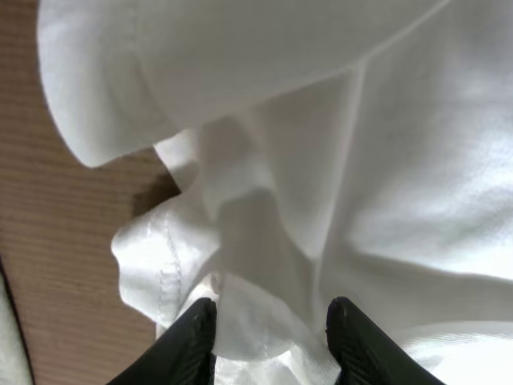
Q1. Which direction and how far sideways to align the fingertips with the white cloth near (388,155) in cm?
A1. 3.2 centimetres to the right

Q2. Depth estimate for the white cloth near (388,155), please. (Unit: cm)
A2. around 9.3 centimetres

Q3. Vertical offset of the white cloth near (388,155) w.r.t. gripper axis, tool frame. (Unit: cm)
A3. 4.0 centimetres up

